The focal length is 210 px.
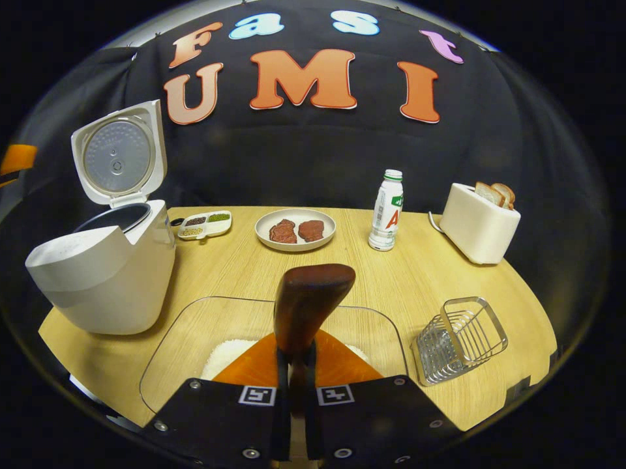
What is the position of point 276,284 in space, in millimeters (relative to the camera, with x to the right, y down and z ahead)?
(-62, 100, 351)

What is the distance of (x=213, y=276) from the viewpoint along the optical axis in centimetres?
36.4

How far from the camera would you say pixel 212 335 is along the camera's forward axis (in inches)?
9.21

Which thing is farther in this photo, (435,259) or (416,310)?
(435,259)

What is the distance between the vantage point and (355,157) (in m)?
0.655

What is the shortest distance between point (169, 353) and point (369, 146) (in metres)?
0.781

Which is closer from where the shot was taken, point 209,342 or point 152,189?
point 209,342

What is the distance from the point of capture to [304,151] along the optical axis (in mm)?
657

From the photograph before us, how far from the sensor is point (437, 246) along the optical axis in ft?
1.533

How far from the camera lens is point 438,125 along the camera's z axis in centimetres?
54.4

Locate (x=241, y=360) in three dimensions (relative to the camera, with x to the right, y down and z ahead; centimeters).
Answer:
(-3.6, 7.7, 8.8)

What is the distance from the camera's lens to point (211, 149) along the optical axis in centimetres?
66.3

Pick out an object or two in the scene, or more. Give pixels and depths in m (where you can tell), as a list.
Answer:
- cooker (100, 277)
- wooden table (240, 267): 0.395 m
- wooden spoon (309, 306): 0.076 m

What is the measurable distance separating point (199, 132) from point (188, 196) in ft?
1.055

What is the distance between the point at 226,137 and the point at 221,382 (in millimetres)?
794

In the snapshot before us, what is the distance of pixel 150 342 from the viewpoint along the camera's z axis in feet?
0.652

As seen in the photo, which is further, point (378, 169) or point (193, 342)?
point (378, 169)

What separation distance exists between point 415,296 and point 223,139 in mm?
785
